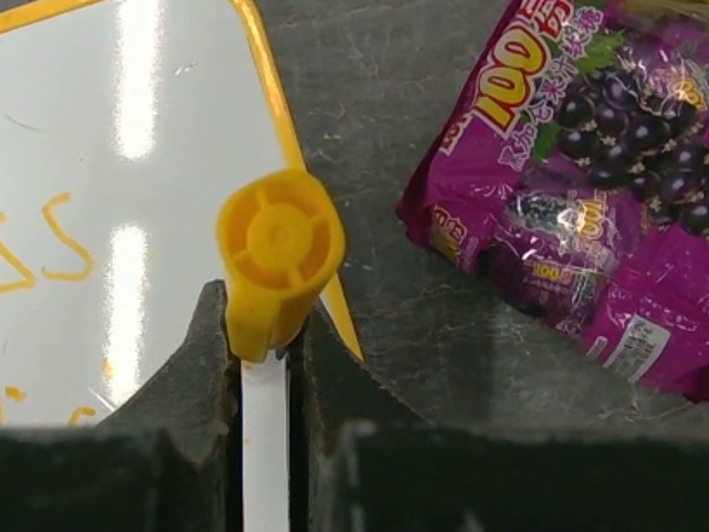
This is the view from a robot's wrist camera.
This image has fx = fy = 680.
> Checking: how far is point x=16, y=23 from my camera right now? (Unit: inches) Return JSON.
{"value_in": 7.5}
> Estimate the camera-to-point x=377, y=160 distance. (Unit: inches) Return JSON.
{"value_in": 14.0}
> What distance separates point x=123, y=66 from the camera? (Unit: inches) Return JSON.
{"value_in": 7.6}
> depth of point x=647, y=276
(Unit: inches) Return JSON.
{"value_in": 9.7}
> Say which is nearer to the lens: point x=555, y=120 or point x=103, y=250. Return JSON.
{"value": "point x=103, y=250"}
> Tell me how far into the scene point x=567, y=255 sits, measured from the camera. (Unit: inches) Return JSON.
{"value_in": 10.3}
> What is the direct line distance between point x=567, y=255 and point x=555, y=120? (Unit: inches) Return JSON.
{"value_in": 2.1}
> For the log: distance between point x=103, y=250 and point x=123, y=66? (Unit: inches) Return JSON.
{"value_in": 2.3}
